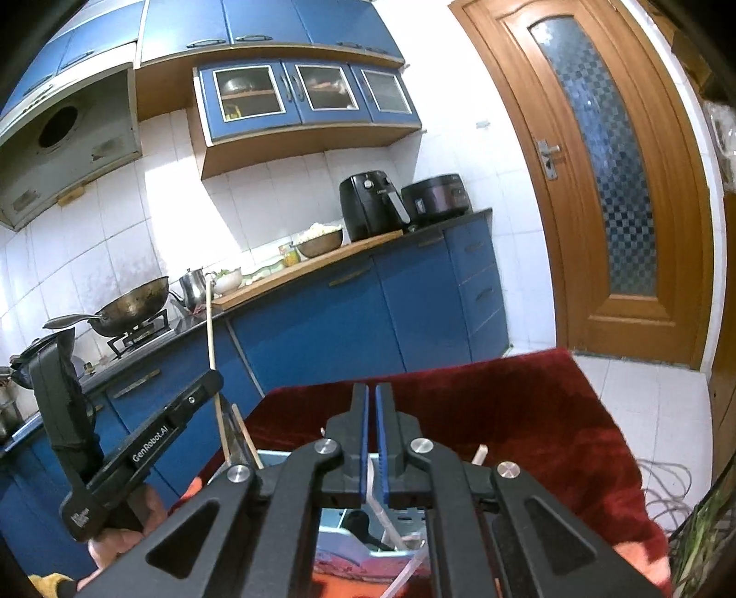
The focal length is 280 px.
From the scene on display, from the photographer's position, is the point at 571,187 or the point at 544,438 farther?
the point at 571,187

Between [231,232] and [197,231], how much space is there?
0.495 ft

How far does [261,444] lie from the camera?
0.40m

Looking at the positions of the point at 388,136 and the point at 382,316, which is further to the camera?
the point at 388,136

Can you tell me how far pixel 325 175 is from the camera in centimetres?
127.7

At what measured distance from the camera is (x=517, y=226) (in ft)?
3.83

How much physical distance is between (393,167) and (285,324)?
1289mm

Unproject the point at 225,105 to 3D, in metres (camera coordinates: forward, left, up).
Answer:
(0.688, 0.510, 0.760)

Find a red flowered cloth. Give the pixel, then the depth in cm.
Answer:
(506,405), 31.3 cm

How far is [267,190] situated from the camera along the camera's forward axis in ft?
3.67

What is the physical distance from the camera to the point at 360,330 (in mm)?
851

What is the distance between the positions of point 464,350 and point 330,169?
3.596ft

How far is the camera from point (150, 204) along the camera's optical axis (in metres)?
0.82

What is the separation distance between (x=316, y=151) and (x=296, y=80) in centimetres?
41.3

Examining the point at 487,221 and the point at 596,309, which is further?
the point at 487,221

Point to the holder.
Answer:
[341,525]

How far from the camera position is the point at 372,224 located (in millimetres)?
1091

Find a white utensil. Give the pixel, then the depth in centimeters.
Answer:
[382, 520], 17.4 centimeters

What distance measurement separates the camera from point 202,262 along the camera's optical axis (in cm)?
98.7

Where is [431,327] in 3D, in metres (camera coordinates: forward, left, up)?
(1.045, -0.234, -0.031)
